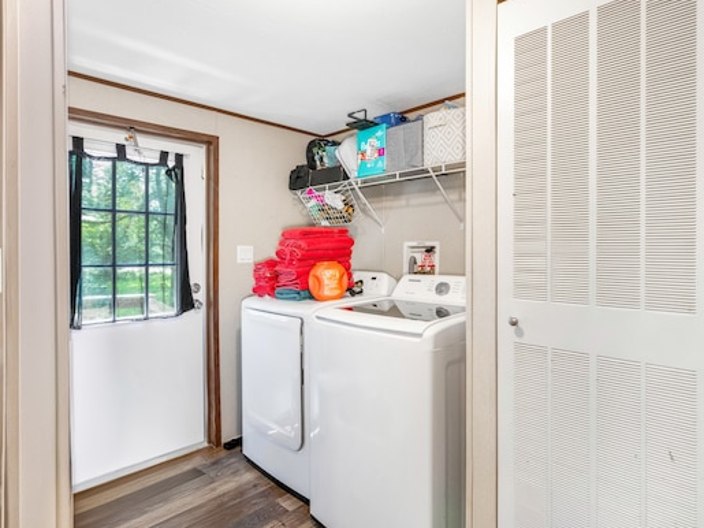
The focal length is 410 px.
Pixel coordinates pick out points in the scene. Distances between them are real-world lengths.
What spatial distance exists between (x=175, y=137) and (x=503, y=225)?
2.11 m

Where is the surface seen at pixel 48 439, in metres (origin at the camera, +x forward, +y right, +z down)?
(0.83, -0.58, 0.34)

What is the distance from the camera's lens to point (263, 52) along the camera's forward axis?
1851 millimetres

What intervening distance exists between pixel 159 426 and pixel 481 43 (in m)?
2.67

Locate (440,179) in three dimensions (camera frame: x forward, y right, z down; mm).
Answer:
(2356, 529, -499)

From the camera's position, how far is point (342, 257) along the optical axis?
2.66m

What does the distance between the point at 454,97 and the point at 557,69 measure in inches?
48.2

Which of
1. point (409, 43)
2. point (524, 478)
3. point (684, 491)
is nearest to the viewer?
point (684, 491)

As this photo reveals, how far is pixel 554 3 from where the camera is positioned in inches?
44.1

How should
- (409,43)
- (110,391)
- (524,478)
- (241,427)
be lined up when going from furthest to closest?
(241,427)
(110,391)
(409,43)
(524,478)

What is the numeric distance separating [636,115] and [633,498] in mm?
983

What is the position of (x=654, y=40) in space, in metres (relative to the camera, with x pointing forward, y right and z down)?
(0.95, 0.75, -0.56)

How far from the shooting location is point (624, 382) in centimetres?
103

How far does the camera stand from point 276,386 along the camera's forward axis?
7.54ft

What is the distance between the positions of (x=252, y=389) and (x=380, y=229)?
1293 millimetres

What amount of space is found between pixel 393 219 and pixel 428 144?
2.56 ft

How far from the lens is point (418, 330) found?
59.5 inches

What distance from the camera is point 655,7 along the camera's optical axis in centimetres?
94

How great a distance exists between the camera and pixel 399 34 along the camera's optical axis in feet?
5.45

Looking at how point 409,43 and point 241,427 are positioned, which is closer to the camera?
point 409,43

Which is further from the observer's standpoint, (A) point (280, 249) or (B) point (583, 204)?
(A) point (280, 249)

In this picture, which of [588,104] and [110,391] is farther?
[110,391]

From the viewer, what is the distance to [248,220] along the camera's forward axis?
2.82m
